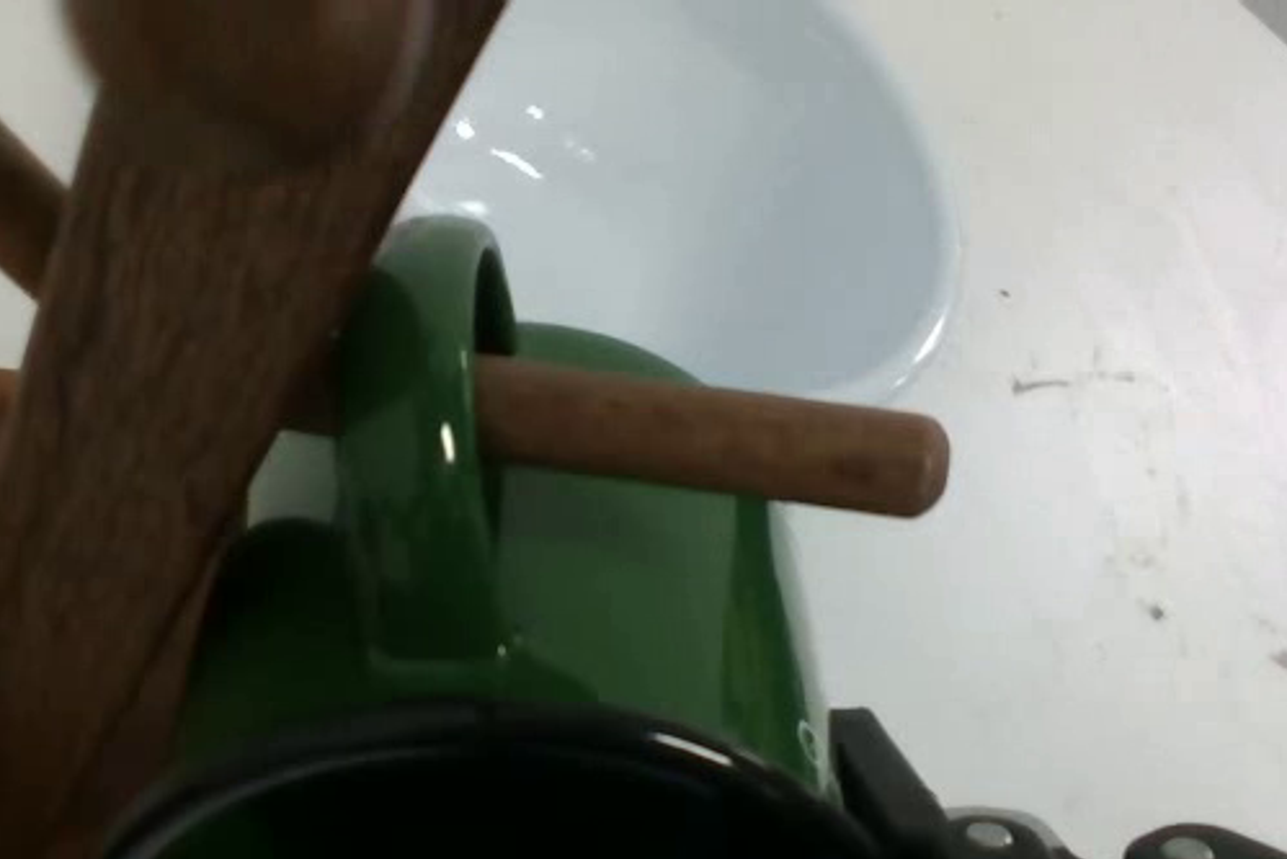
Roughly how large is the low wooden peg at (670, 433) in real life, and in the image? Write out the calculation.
Actual span ≈ 4.8 cm
Edge pixels: (480, 407), (948, 472)
Apparent span = √((948 - 480)² + (472 - 407)²) = 472 px
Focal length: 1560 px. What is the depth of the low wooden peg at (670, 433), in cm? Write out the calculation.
Distance from the camera = focal length · actual span / apparent span = 1560 · 4.8 / 472 = 15.9 cm
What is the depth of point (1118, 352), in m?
0.48
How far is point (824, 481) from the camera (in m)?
0.16
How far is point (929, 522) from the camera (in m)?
0.40
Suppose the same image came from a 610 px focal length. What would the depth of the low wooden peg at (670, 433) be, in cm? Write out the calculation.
Distance from the camera = focal length · actual span / apparent span = 610 · 4.8 / 472 = 6.2 cm
